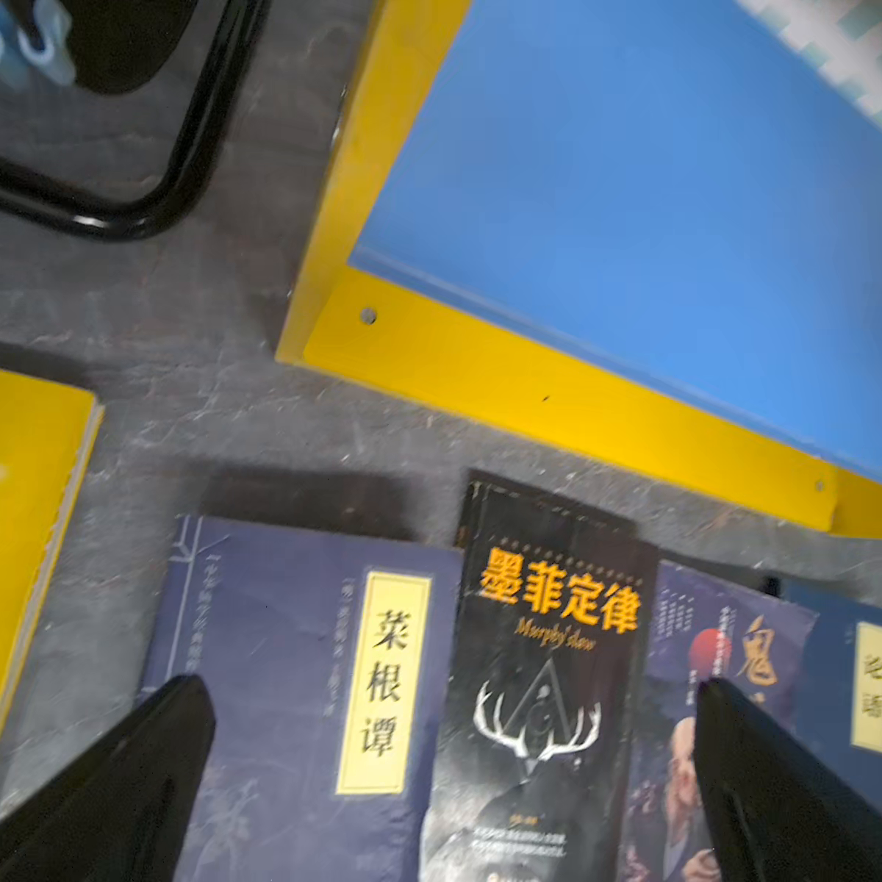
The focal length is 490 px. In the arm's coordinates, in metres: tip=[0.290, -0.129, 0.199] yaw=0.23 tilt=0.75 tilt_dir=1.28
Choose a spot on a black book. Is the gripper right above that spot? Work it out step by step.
Black book: at (558, 577)
Going straight down, the gripper lands at: (309, 595)
Offset right in the image ≈ 0.157 m
Offset up in the image ≈ -0.003 m
Image right, in the arm's axes = (cos(yaw), sin(yaw)) = (cos(0.23), sin(0.23)) = (0.974, 0.228)
Image up, in the arm's axes = (-sin(yaw), cos(yaw)) = (-0.228, 0.974)
Move = offset right · image right + offset up · image up = 0.157 · (0.974, 0.228) + (-0.003) · (-0.228, 0.974) = (0.154, 0.033) m
Goal = tip + move = (0.290, -0.129) + (0.154, 0.033) = (0.444, -0.096) m
Distance to move = √(0.154² + 0.033²) = 0.157 m
Lined up (within 0.02 m)? 0.157 ≥ 0.02, so no
